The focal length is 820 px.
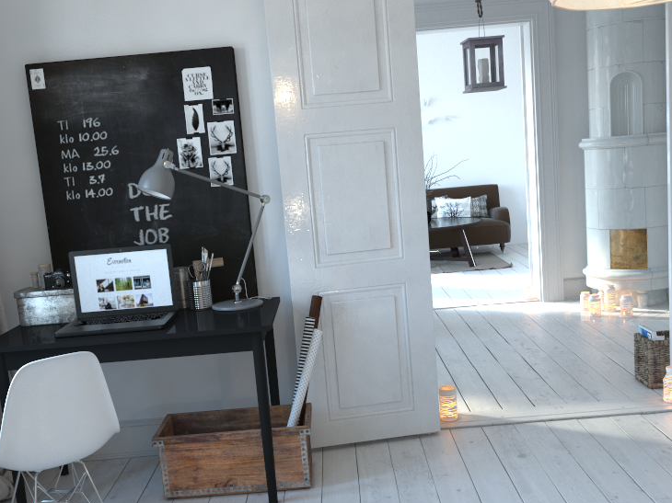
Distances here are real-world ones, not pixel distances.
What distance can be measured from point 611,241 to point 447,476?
3.60 m

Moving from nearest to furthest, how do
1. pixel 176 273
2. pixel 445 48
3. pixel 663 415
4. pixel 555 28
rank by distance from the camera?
pixel 176 273 → pixel 663 415 → pixel 555 28 → pixel 445 48

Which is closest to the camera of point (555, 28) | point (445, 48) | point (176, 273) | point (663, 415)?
point (176, 273)

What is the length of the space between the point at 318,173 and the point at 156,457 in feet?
5.24

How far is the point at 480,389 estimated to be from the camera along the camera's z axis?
464 centimetres

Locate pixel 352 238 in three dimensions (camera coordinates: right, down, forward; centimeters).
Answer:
(7, -6, 377)

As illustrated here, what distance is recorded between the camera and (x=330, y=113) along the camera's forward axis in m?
3.69

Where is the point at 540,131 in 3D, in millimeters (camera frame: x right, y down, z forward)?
(1685, -989, 6803)

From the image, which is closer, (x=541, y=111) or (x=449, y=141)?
(x=541, y=111)

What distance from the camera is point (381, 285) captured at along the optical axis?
12.5 feet

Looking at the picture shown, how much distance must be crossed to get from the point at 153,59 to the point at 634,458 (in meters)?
2.76

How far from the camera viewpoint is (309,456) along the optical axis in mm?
3523

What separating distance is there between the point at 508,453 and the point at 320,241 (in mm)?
1282

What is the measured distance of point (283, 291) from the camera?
3925mm

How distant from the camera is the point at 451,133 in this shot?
35.4 ft

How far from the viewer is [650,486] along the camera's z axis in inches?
125

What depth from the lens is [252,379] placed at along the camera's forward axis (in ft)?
13.0

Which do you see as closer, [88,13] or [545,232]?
[88,13]

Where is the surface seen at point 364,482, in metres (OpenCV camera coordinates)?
(0.12, 0.99, 3.45)

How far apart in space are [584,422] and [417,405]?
83 cm

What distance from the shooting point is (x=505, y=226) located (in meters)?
10.0

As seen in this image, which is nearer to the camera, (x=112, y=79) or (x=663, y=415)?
(x=112, y=79)

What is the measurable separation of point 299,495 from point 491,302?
4061 mm
